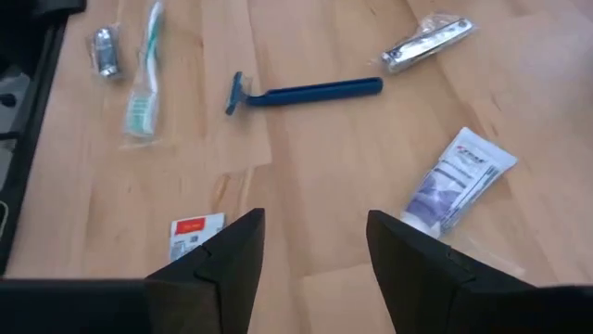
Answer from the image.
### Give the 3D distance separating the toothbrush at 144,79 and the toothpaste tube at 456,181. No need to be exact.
10 inches

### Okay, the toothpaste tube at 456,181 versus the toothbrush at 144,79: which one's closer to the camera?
the toothpaste tube

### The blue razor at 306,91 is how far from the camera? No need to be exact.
9 inches

